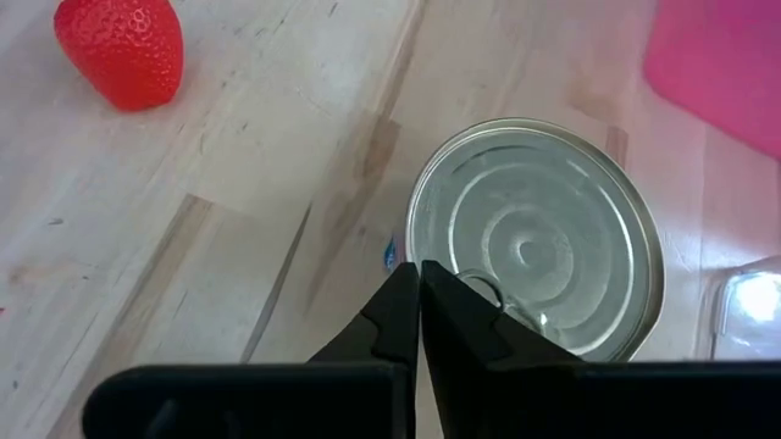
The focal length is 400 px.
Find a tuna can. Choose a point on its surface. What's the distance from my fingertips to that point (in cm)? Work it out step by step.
Where the fingertips would meet: pixel (426, 283), depth ~ 10.9 cm
Tuna can: pixel (537, 238), depth ~ 13.0 cm
Ahead = object depth - fingertip depth = 13.0 - 10.9 = 2.1 cm
Right of the fingertips ~ 3.9 cm
Down from the fingertips ~ -1.1 cm
Distance = sqrt(ahead**2 + right**2 + down**2) = sqrt(2.1**2 + 3.9**2 + (-1.1)**2) = 4.6 cm
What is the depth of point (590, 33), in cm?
20.9
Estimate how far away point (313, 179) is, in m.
0.156
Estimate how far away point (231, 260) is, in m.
0.142
